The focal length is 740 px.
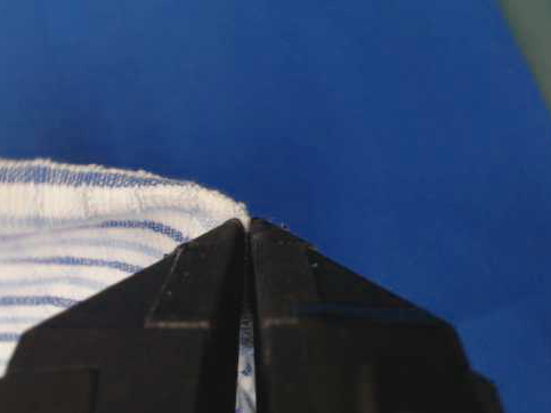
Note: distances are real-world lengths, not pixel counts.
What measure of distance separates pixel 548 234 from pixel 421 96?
88mm

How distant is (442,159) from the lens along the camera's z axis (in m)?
0.353

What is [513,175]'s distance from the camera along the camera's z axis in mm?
353

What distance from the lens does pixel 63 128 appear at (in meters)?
0.339

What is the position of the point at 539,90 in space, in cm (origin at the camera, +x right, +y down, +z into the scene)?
(13.1, -5.8, 37.4)

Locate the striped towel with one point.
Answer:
(25, 247)

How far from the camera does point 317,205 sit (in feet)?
1.107

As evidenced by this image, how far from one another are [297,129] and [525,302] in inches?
5.07

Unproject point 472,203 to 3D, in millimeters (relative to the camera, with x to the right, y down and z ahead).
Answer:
(91, -1, 345)

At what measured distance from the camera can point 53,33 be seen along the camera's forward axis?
35.8 centimetres

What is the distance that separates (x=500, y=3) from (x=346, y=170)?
132 millimetres

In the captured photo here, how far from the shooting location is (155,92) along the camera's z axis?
35.2 centimetres

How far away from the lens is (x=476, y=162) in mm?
354

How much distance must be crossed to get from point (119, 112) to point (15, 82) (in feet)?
0.168

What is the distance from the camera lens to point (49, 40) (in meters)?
0.357
